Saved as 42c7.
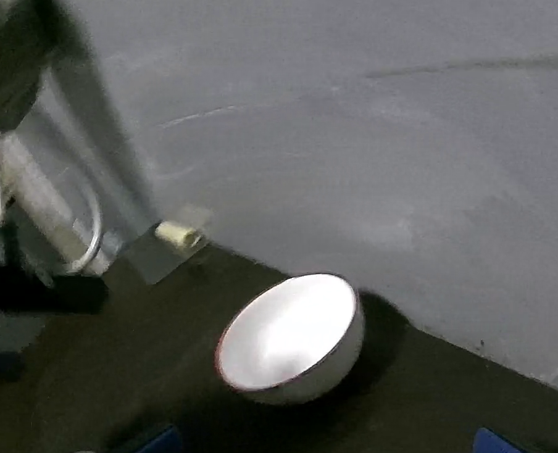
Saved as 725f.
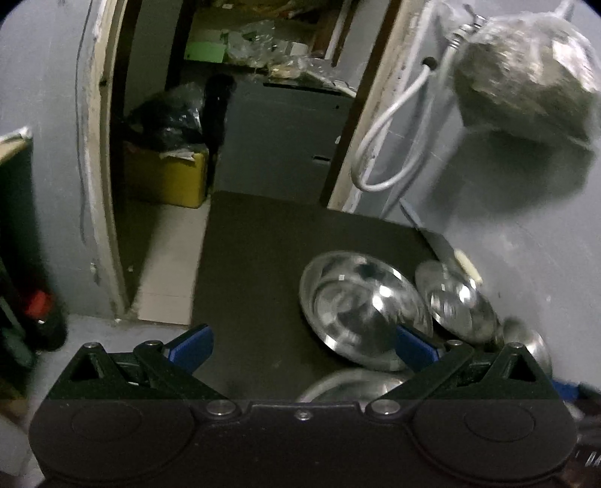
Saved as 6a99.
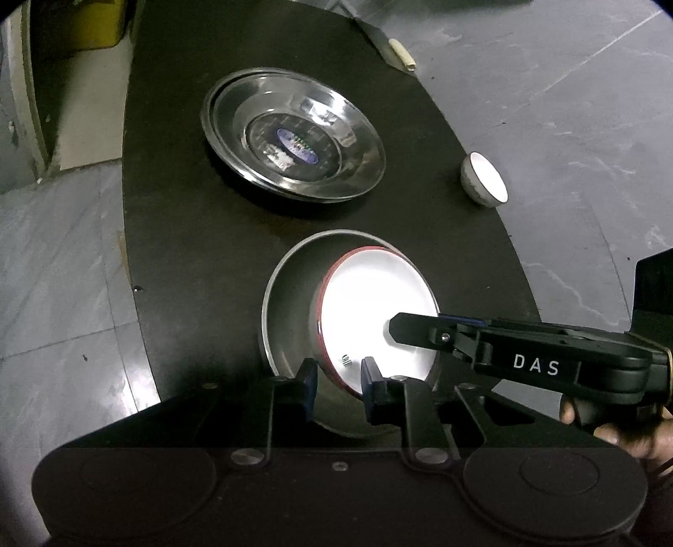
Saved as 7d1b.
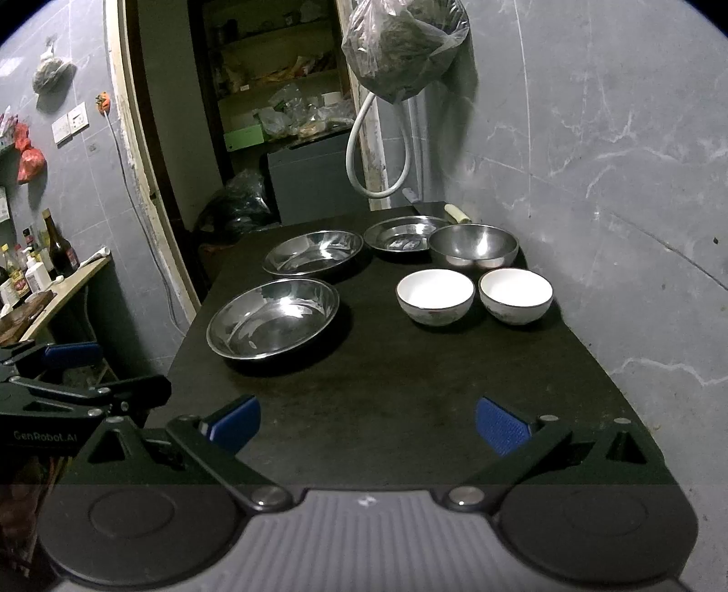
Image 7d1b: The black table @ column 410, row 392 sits 30.4 centimetres from the camera.
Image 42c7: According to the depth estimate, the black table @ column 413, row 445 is 17.9 centimetres from the camera.
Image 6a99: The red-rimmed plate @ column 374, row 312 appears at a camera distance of 18.9 centimetres.
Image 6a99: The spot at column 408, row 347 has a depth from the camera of 19.9 centimetres.
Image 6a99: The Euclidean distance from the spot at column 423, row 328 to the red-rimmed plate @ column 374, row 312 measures 3.2 centimetres.
